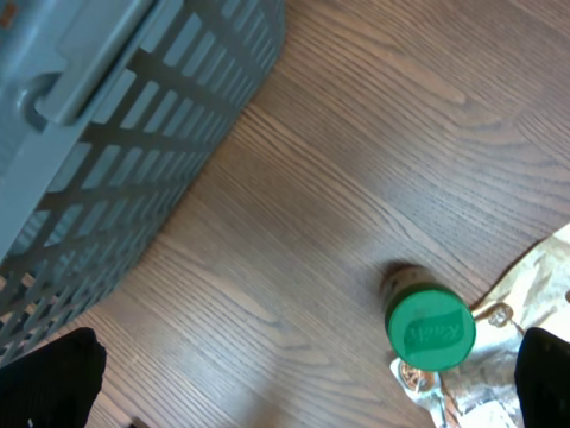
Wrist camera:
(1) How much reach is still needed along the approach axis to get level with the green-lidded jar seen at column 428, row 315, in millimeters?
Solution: 165
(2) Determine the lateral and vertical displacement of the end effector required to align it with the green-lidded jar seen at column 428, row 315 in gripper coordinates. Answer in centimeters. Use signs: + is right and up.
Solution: (10.7, -13.0)
